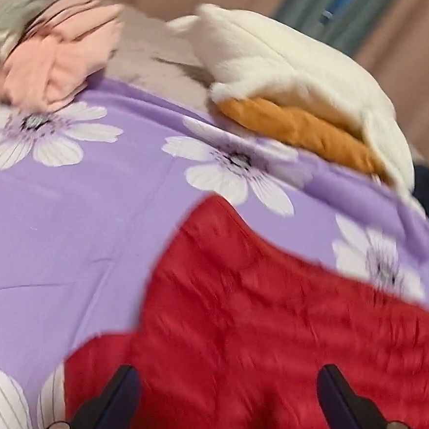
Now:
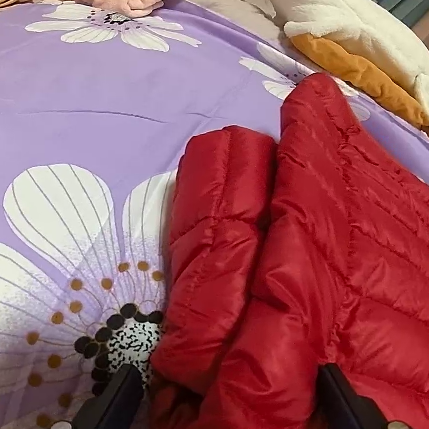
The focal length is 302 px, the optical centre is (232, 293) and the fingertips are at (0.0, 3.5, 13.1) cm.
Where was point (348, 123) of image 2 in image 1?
[243, 256]
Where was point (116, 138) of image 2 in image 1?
[22, 322]
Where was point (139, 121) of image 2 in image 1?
[41, 292]
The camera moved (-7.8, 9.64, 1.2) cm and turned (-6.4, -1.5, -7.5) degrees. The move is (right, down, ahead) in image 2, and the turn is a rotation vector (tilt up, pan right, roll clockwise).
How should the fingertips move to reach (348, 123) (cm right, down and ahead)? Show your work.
Same point in image 1: (243, 256)
Lens distortion: too large to triangulate
Estimated depth: about 19.9 cm
Right of the camera: about 9.2 cm
Down from the camera: about -13.4 cm
From the fingertips = (right, down, depth) - fingertips = (9.2, -13.4, 19.9) - (0.0, 3.5, 13.1) = (9.2, -16.9, 6.8) cm
Would the fingertips close on that exact spot? no
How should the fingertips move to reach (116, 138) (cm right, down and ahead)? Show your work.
Same point in image 1: (22, 322)
Lens distortion: too large to triangulate
Estimated depth: about 19.4 cm
Right of the camera: about -8.7 cm
Down from the camera: about -11.6 cm
From the fingertips = (right, down, depth) - fingertips = (-8.7, -11.6, 19.4) - (0.0, 3.5, 13.1) = (-8.7, -15.1, 6.3) cm
Would the fingertips close on that exact spot? no
